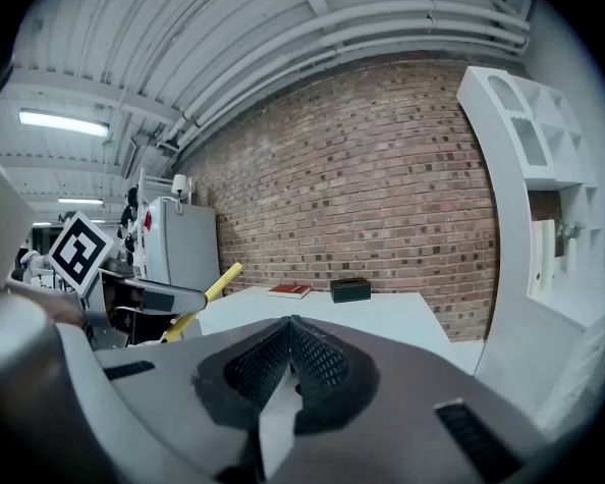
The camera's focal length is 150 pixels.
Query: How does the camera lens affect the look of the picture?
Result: It gives a wide fisheye view, with curved lines and dark corners.
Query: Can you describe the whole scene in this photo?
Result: A gripper with dark textured fingers points toward a white table that has a dark box and a flat reddish item on it. Behind the table is a brick wall, with white shelving on the right and a pale fridge-like cabinet on the left. Another gripper-like device with a black-and-white marker holds a yellow object on the left, under a white ceiling with pipes.
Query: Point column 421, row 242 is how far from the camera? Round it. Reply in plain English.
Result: Point column 421, row 242 has a depth from the camera of 75cm.
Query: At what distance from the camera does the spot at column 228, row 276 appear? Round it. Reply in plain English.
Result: In camera coordinates, the spot at column 228, row 276 has a depth of 20cm.
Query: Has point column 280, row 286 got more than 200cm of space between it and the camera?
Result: no
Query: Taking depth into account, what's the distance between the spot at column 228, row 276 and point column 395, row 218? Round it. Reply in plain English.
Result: The Euclidean distance from the spot at column 228, row 276 to point column 395, row 218 measures 89cm.
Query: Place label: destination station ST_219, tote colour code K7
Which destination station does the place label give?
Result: The label gives destination station ST_219.
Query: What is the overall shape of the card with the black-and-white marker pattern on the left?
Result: Square, tilted like a diamond
